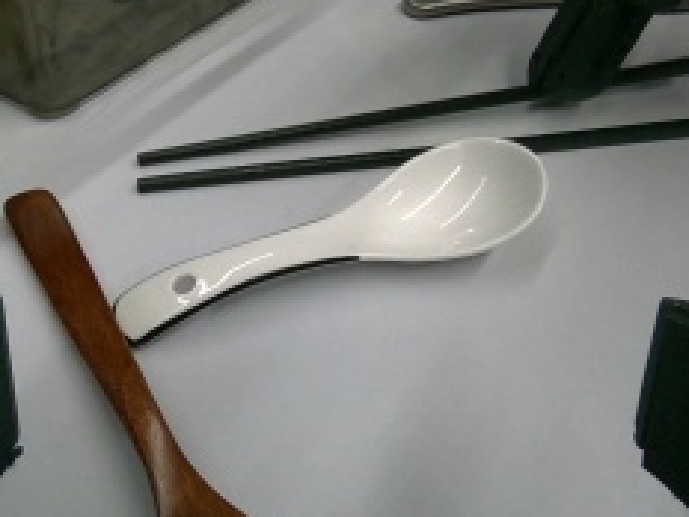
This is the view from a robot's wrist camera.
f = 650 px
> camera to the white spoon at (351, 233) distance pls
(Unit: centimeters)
18.9 cm
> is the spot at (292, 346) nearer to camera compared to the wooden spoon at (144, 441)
nope
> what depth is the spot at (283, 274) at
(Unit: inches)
6.9 in
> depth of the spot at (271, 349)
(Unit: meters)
0.171 m
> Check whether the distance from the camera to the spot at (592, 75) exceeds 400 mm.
nope
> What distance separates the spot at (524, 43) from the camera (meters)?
0.313 m
